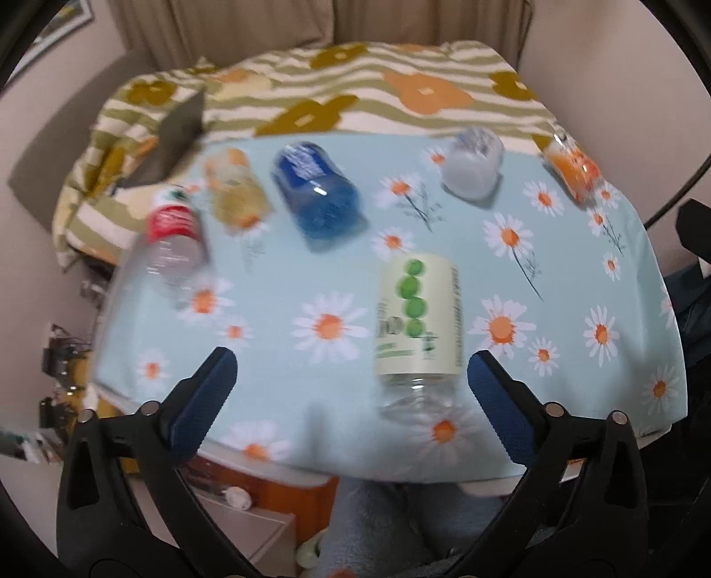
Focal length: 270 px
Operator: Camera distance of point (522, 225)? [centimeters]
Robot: Estimated at 26.4 cm.
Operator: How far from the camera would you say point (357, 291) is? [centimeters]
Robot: I'd say 24.5 cm.
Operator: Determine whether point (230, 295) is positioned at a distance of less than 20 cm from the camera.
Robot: no
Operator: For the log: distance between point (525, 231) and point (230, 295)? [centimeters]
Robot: That's roughly 32.0 cm.
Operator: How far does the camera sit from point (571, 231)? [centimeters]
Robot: Depth: 25.6 cm.
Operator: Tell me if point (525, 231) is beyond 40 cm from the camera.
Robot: no
